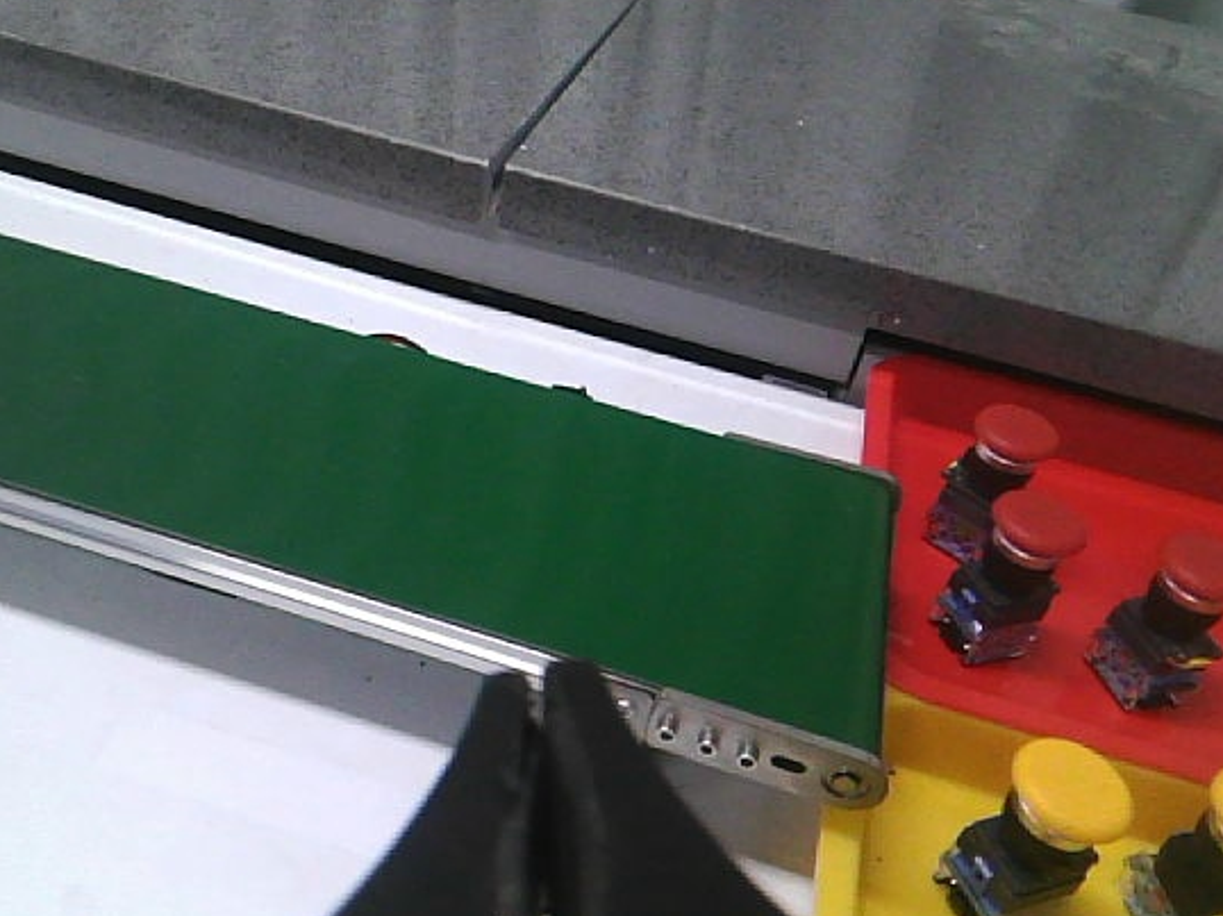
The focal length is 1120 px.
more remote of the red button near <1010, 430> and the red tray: red tray
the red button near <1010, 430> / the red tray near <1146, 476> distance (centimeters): 16
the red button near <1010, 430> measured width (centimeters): 4
